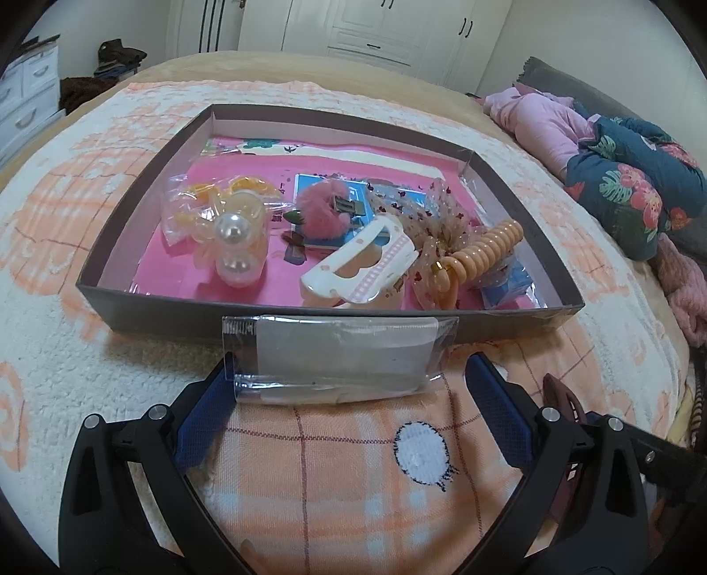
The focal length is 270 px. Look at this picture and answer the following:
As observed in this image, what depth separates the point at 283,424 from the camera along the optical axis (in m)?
0.095

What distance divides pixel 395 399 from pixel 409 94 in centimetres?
85.7

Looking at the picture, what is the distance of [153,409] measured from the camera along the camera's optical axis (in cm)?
6.0

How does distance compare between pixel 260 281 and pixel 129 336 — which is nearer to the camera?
pixel 129 336

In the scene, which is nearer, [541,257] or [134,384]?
[134,384]

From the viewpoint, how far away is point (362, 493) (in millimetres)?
84

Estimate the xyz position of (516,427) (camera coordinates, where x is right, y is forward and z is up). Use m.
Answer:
(0.050, 0.063, -0.045)

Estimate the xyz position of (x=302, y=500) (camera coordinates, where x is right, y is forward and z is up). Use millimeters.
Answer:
(-19, 77, -82)

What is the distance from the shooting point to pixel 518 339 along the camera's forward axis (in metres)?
0.160

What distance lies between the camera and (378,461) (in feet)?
0.311

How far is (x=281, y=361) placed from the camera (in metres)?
0.092

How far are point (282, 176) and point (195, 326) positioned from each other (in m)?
0.150

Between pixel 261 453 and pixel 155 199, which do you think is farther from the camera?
pixel 155 199

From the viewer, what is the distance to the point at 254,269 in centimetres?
12.5

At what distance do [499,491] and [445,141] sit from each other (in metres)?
0.326

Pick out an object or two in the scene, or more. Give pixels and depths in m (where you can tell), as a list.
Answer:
- box (155, 305): 0.080 m
- clear packet (340, 358)
- white clip (358, 266): 0.129 m
- coil tie (482, 248)
- blanket (336, 496): 0.081 m
- pearl flower (234, 239): 0.108 m

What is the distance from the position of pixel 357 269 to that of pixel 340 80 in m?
0.686

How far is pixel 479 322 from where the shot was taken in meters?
0.121
